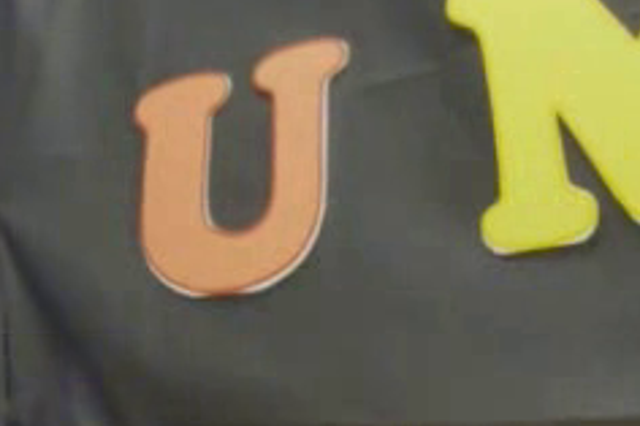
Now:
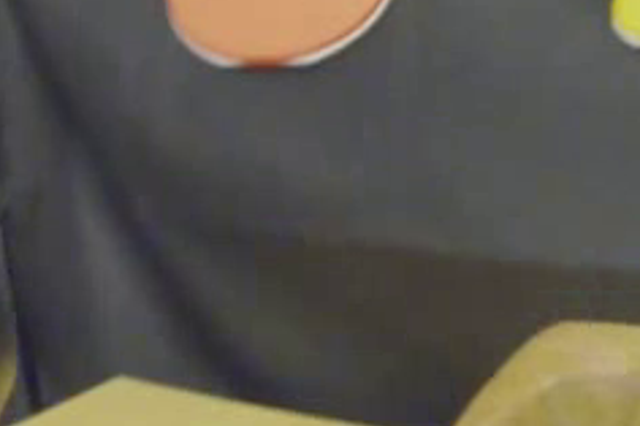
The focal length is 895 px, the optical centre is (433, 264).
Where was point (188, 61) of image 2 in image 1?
[163, 294]
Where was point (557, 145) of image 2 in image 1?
[449, 335]
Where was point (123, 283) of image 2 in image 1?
out of view
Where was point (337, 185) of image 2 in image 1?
[287, 383]
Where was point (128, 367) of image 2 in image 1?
out of view
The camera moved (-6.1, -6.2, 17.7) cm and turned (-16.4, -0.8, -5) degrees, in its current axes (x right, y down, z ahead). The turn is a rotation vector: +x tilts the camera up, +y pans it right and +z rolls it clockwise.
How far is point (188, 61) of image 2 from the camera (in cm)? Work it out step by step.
Same point in image 1: (163, 294)
Lens distortion: too large to triangulate
Depth by eye: about 84.0 cm
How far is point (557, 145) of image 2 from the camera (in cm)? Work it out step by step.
Same point in image 1: (449, 335)
Lens distortion: too large to triangulate
Depth by eye: about 64.6 cm
